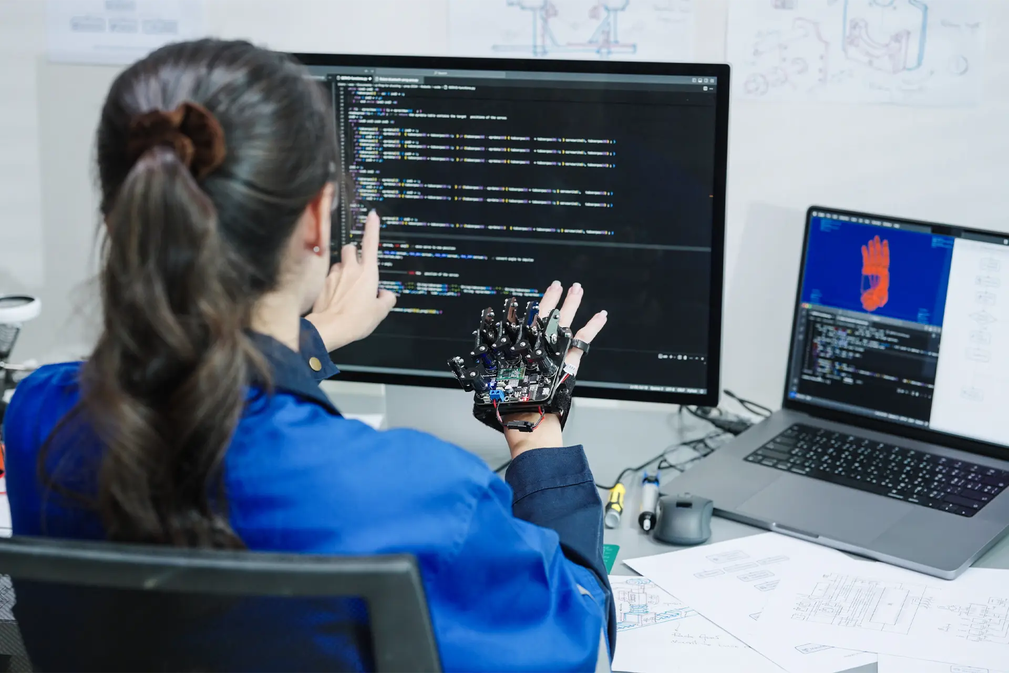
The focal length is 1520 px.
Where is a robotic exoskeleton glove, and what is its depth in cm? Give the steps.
Location: (518, 366)
Endpoints: (493, 428), (539, 305)
Size in the image = √((539 − 493)² + (428 − 305)²) = 131 px
Real size ≈ 15.5 cm
Distance = focal length × real size ÷ size in the image = 1520 × 15.5 ÷ 131 = 179.8 cm
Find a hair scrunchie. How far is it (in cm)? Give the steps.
Location: (181, 136)
Endpoints: (130, 126), (224, 145)
Size in the image = √((224 − 130)² + (145 − 126)²) = 96 px
Real size ≈ 8.4 cm
Distance = focal length × real size ÷ size in the image = 1520 × 8.4 ÷ 96 = 133.0 cm
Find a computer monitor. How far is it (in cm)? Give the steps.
Location: (538, 209)
Endpoints: (341, 145), (719, 263)
Size in the image = √((719 − 341)² + (263 − 145)²) = 396 px
Real size ≈ 53.1 cm
Distance = focal length × real size ÷ size in the image = 1520 × 53.1 ÷ 396 = 203.8 cm
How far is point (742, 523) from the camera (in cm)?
198.0
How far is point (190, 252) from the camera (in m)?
1.31
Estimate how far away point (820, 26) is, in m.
2.23
